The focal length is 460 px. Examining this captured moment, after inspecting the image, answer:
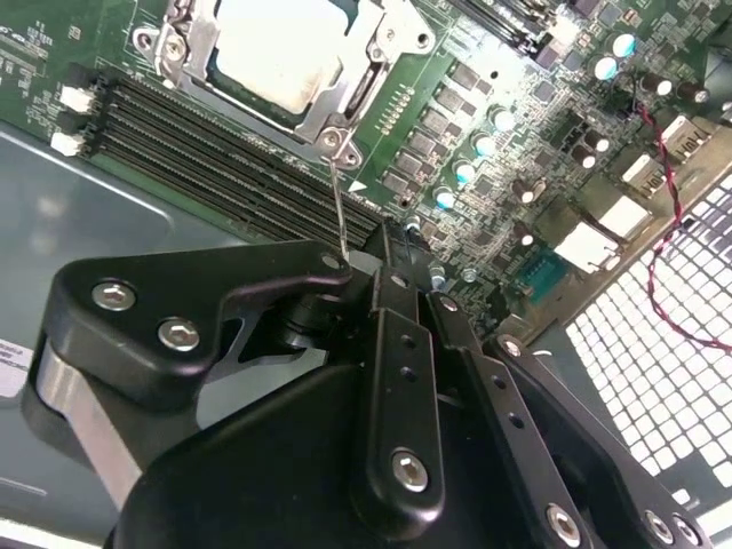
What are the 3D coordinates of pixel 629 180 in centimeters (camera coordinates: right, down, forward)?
(11.1, -3.9, 18.8)

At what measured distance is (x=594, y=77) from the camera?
0.594 feet

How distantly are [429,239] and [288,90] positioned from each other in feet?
0.307

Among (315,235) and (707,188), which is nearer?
(707,188)

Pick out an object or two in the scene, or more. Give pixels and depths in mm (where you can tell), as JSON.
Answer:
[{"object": "green motherboard", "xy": [503, 160], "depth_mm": 200}, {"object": "thin wire lever", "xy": [340, 206]}, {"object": "cpu cover", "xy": [383, 39], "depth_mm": 172}]

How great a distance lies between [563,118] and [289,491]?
0.186 metres

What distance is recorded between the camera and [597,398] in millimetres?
172

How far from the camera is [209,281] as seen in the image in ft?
0.272

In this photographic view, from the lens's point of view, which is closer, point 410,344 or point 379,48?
point 410,344

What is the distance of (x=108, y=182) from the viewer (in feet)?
0.668

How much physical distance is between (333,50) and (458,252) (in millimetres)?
109

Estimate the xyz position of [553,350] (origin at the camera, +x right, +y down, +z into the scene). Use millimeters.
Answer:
(85, 35, 204)

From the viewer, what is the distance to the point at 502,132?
193 millimetres

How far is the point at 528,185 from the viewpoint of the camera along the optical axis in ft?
0.677

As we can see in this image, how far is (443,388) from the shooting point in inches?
3.91

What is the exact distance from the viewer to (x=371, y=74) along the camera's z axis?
0.179 m

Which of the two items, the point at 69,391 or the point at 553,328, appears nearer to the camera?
the point at 69,391

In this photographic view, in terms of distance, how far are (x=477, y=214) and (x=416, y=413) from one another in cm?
15.7
